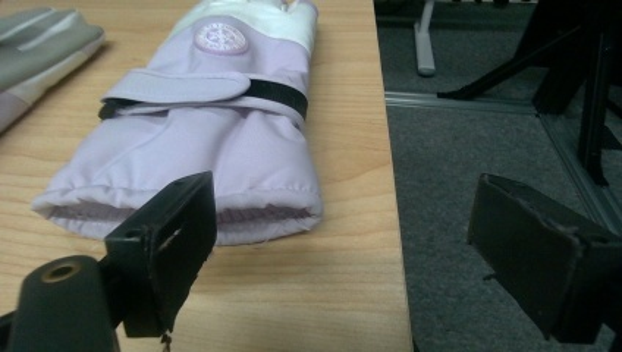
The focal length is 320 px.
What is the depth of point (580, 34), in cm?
95.5
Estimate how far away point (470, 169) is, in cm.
102.5
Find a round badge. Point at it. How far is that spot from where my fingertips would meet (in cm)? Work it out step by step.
Where the fingertips would meet: at (335, 194), depth ≈ 11.2 cm
Round badge: at (220, 37), depth ≈ 18.0 cm
Ahead = object depth − fingertip depth = 18.0 − 11.2 = 6.8 cm
Right of the fingertips ≈ -6.0 cm
Down from the fingertips ≈ -8.5 cm
Total distance = √(ahead² + right² + down²) = √(6.8² + (-6.0)² + (-8.5)²) = 12.4 cm
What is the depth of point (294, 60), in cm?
18.4
